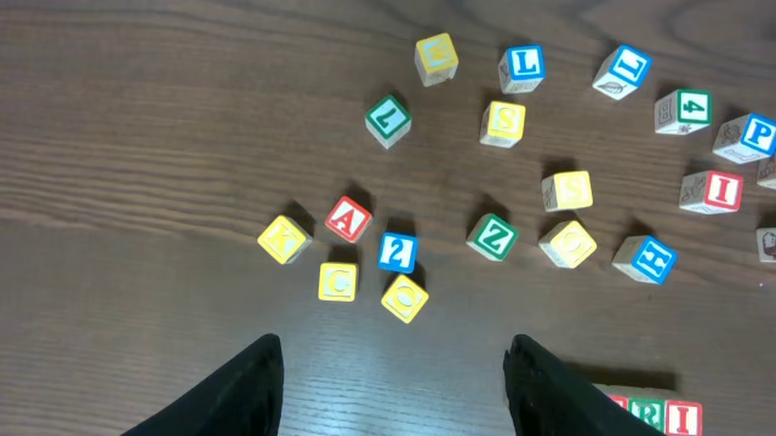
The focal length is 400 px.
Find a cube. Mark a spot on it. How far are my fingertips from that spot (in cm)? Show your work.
Where the fingertips would meet: at (386, 357), depth ≈ 9.5 cm
Cube: at (348, 218), depth ≈ 32.9 cm
Forward = object depth - fingertip depth = 32.9 - 9.5 = 23.4 cm
Right of the fingertips ≈ -3.4 cm
Down from the fingertips ≈ -3.4 cm
Straight-line distance = √(forward² + right² + down²) = √(23.4² + (-3.4)² + (-3.4)²) = 23.9 cm
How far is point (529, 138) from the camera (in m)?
0.366
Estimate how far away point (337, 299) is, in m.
0.323
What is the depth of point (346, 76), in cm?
37.1
